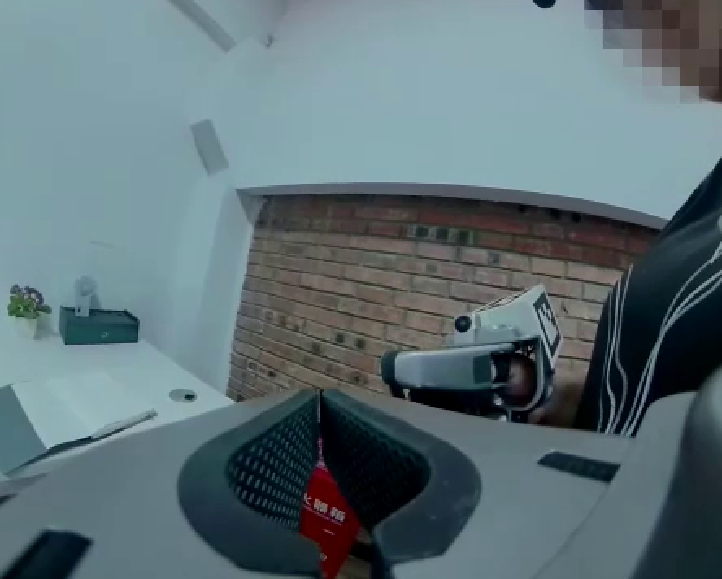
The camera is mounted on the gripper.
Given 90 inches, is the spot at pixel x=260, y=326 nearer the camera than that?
yes
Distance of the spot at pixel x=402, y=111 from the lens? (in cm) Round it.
around 68 centimetres
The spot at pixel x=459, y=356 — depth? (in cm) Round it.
around 16 centimetres
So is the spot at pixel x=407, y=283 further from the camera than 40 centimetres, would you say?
yes
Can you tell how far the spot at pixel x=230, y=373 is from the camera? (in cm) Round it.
around 98 centimetres
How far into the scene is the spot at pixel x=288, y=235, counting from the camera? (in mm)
around 952 millimetres
